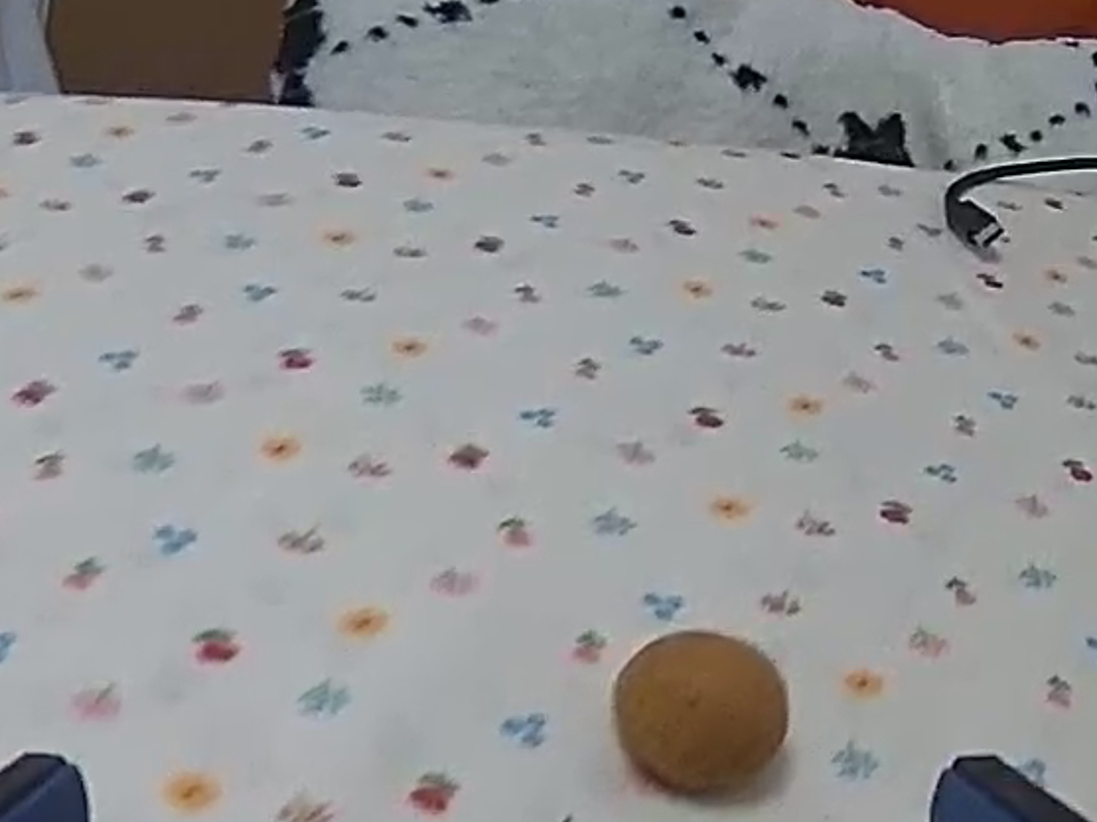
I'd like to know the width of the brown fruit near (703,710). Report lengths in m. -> roughly 0.028 m
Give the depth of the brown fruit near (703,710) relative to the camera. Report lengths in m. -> 0.221 m, roughly.
